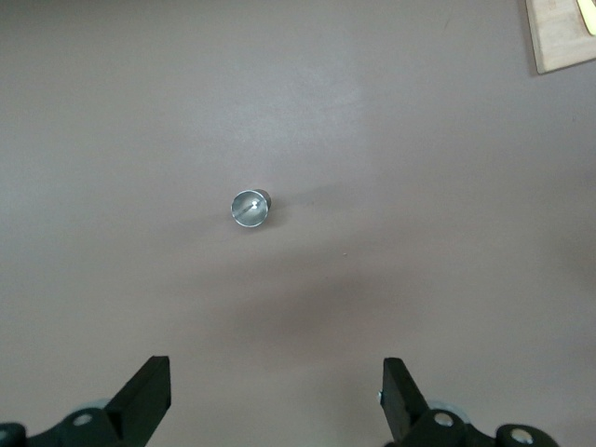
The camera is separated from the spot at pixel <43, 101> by 21.9 inches.
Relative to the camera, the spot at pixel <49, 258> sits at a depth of 23.4 inches.
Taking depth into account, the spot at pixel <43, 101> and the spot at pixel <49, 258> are 9.9 inches apart.
